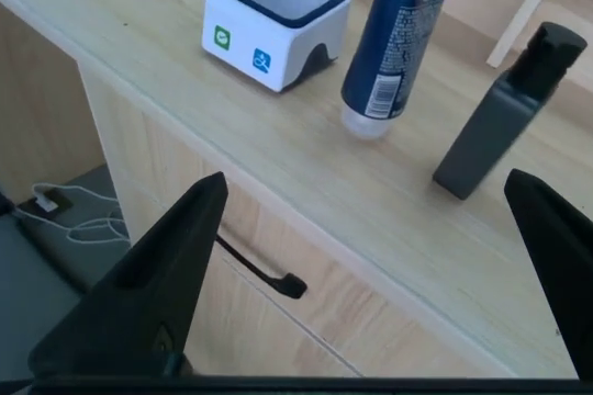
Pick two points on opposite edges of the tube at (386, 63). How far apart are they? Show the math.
Actual size ≈ 4.9 cm
Endpoints: (356, 52), (416, 74)
Size in pixels = √((416 − 356)² + (74 − 52)²) = 64 px
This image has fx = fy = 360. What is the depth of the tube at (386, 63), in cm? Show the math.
Distance from the camera = focal length × actual size ÷ size in pixels = 360 × 4.9 ÷ 64 = 27.6 cm
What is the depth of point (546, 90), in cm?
21.8
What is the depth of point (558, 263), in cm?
9.2
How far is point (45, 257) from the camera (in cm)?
114.7
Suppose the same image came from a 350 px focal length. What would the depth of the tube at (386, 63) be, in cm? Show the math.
Distance from the camera = focal length × actual size ÷ size in pixels = 350 × 4.9 ÷ 64 = 26.8 cm
